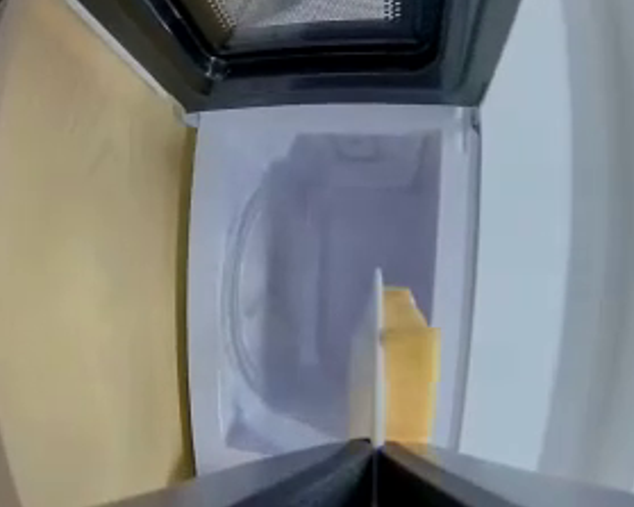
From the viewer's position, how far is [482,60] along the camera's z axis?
17.8 centimetres

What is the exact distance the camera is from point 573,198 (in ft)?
2.134

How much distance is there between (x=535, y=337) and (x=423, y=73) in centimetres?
69.2

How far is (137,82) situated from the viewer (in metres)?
0.244

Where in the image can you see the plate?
[373, 339]

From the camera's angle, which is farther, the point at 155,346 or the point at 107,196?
the point at 155,346

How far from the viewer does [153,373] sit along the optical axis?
0.278 m

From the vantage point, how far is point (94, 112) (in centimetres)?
21.4

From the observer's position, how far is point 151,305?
0.281 metres

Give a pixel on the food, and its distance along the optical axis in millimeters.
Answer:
[412, 364], 112 millimeters

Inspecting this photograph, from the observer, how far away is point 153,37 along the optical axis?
19.3cm

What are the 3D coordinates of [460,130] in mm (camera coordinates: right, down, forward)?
(108, -96, 242)

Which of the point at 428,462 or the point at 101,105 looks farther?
the point at 101,105

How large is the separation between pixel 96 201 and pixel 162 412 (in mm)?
188

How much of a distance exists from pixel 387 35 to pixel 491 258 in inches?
24.04

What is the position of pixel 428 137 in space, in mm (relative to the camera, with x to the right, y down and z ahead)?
(86, -93, 254)

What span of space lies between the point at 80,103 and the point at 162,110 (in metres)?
0.079

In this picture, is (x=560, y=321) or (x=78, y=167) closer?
(x=78, y=167)

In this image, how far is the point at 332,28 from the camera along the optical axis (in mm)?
199
